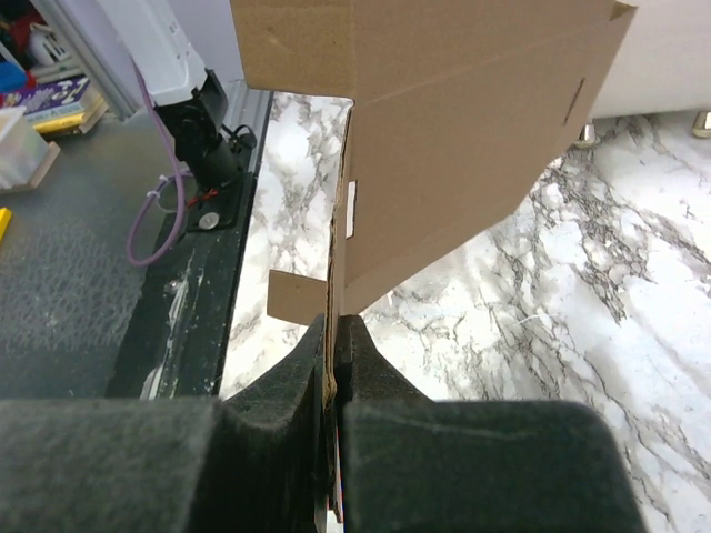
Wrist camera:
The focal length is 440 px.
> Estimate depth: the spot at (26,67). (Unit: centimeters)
approximately 205.2 cm
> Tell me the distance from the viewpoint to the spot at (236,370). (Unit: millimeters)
approximately 441 mm
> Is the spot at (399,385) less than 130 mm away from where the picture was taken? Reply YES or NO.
YES
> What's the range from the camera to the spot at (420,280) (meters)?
approximately 0.455 m
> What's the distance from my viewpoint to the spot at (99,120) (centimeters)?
approximately 84.7 cm
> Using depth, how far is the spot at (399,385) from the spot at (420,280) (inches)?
approximately 14.7 in
